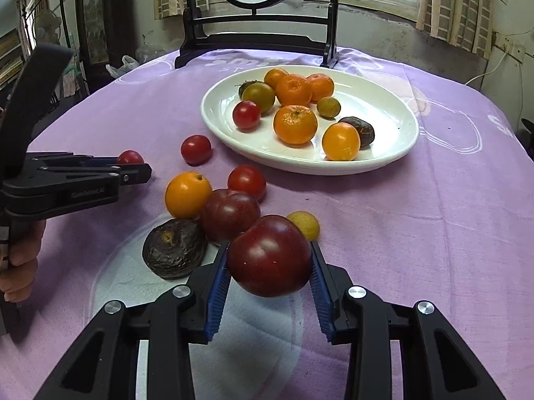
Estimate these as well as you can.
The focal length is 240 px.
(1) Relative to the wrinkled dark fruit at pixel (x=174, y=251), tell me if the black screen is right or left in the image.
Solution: right
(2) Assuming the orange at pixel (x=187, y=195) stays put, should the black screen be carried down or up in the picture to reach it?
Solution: down
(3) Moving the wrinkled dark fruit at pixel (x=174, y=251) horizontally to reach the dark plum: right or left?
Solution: right
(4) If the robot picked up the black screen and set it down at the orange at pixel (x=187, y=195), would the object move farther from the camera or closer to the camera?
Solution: closer
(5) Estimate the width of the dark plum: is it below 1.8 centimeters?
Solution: no
